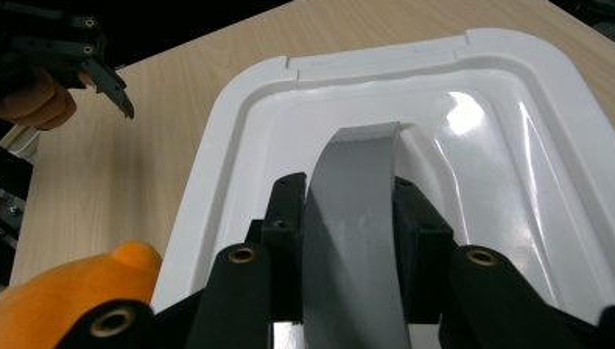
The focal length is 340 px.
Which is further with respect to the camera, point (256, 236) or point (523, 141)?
point (523, 141)

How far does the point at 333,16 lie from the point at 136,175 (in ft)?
0.991

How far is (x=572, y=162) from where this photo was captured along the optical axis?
0.370ft

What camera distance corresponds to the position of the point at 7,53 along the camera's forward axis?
0.713 ft

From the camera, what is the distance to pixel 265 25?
1.469 feet

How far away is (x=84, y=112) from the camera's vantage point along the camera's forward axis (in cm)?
42.4

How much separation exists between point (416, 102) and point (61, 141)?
418 millimetres

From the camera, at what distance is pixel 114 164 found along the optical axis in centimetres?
36.1

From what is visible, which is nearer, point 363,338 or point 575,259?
point 363,338

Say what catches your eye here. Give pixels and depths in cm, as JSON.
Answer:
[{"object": "grey strap handle", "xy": [360, 159], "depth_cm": 9.1}]

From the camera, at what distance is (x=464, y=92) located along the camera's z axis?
17.1 centimetres

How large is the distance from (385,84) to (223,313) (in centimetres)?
15.4

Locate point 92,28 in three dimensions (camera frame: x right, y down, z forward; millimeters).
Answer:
(-152, -103, 237)

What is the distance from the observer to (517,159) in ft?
0.458

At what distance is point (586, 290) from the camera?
96mm

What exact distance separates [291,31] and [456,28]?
0.194 meters

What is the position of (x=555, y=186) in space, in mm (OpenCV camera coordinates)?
(88, 4, 119)
